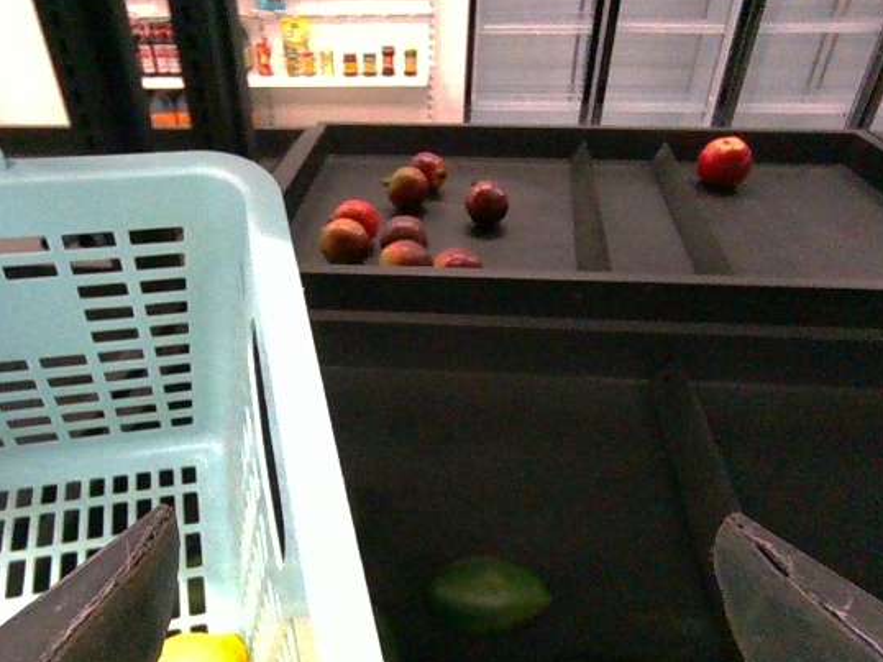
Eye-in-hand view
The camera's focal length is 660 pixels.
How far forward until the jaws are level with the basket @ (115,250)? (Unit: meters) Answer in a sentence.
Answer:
Measured along the approach axis, the fingertips are short of the basket @ (115,250) by 0.226 meters.
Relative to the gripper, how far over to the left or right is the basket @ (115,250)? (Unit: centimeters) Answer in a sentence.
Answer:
The lateral move that lines the hand up with the basket @ (115,250) is 14.1 centimeters to the left.
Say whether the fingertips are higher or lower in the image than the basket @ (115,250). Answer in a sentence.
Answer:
The fingertips are lower in the image.
